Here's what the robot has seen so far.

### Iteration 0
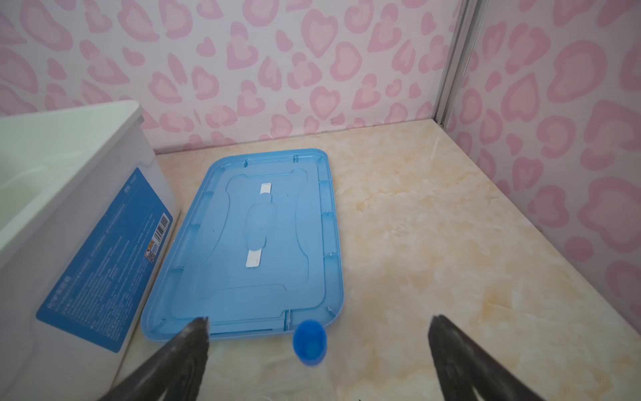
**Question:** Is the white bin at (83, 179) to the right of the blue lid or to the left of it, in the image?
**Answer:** left

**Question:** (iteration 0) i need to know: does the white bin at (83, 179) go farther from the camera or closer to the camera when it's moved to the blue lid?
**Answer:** farther


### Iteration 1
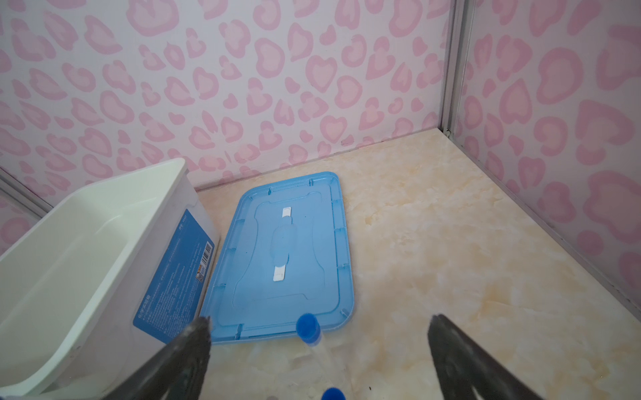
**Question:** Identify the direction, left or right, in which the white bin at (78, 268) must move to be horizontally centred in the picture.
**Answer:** right

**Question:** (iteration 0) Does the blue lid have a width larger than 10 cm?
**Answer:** yes

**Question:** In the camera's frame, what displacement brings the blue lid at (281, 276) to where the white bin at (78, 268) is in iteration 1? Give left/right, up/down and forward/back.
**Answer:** left 34.9 cm / up 0.9 cm / forward 0.7 cm

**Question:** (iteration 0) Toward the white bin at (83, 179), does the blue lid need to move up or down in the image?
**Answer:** up

